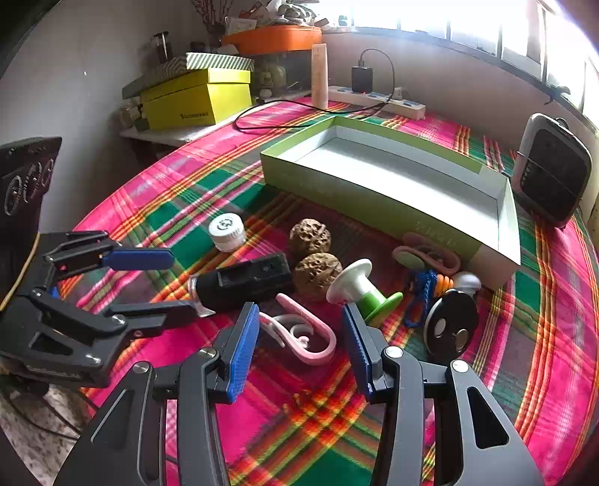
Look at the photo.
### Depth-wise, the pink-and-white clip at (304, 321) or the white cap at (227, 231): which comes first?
the pink-and-white clip

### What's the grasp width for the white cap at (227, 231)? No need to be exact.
about 3 cm

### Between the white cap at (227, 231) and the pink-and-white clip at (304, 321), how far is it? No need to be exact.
about 9 cm

